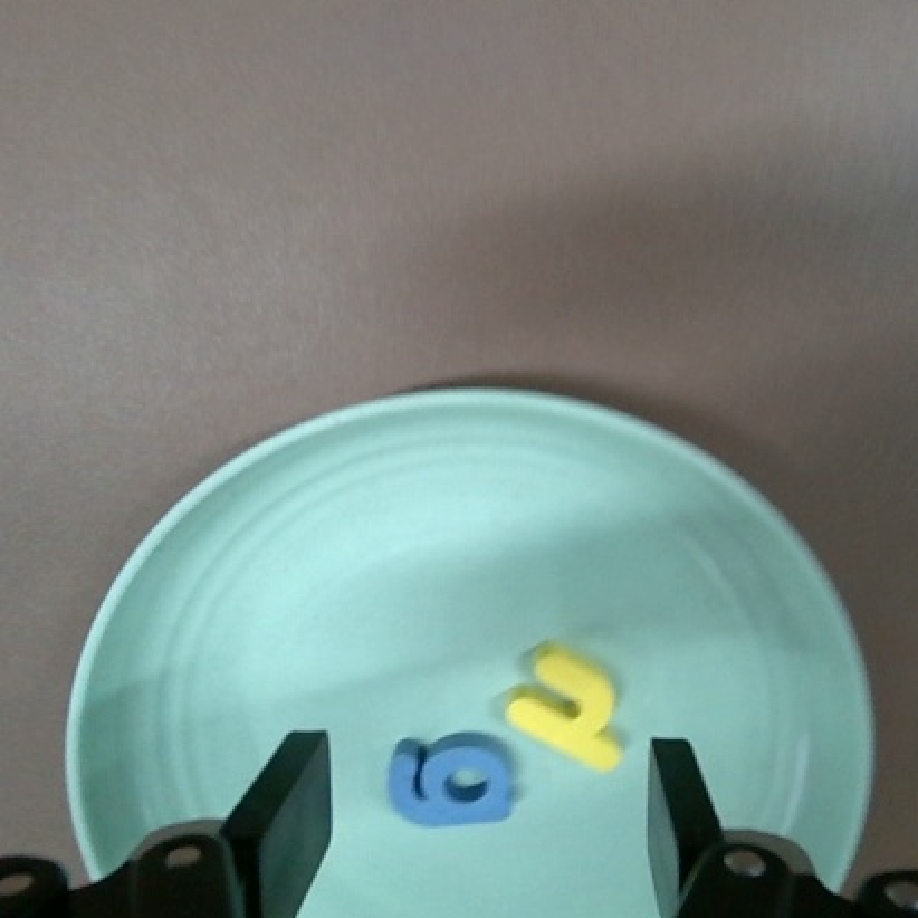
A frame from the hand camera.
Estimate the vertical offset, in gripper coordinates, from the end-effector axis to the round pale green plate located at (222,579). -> Up: 1.2 in.
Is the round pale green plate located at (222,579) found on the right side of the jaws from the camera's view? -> Nope.
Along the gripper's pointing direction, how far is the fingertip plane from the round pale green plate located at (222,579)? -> 2.3 in.
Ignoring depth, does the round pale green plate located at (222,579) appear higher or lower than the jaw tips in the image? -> Higher.
